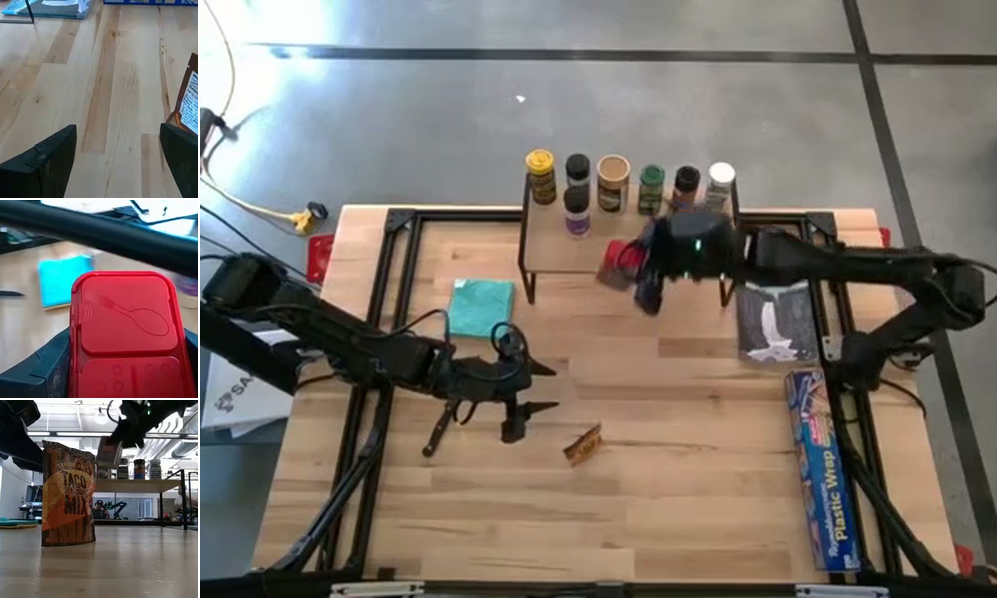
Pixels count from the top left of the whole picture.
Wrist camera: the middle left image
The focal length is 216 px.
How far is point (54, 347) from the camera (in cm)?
7.9
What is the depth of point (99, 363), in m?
0.081
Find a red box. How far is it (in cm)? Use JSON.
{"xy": [126, 337], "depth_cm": 8.5}
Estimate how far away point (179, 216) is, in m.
0.598
